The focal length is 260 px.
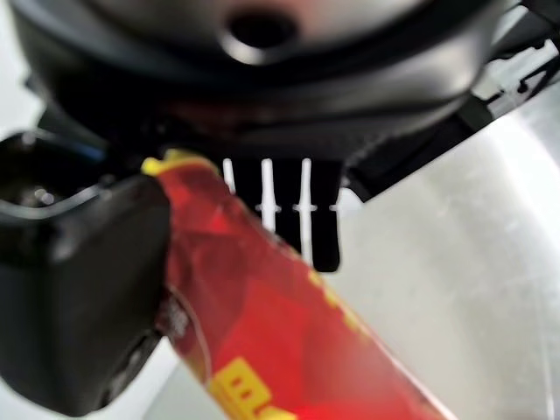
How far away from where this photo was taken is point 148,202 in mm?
73

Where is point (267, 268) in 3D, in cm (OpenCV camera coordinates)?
(-0.4, 1.8, 9.6)

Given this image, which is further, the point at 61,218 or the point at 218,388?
the point at 218,388

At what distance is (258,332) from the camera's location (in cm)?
8.8

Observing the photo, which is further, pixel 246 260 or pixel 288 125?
pixel 246 260

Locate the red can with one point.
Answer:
[289, 342]

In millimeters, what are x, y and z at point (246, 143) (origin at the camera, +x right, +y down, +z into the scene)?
(-9, -21, 74)

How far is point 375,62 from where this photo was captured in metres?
0.05

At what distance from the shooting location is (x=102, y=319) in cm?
7.2

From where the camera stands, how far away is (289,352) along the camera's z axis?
88 millimetres

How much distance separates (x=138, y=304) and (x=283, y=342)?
1.90 inches

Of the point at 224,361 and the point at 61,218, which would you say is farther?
the point at 224,361

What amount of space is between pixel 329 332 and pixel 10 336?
3.63 inches

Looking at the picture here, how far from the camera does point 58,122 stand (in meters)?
0.06

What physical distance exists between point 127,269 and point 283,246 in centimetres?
5.5

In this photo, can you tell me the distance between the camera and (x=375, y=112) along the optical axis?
2.38 inches

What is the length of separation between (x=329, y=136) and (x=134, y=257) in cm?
6.4

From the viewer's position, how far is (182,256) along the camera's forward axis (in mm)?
88
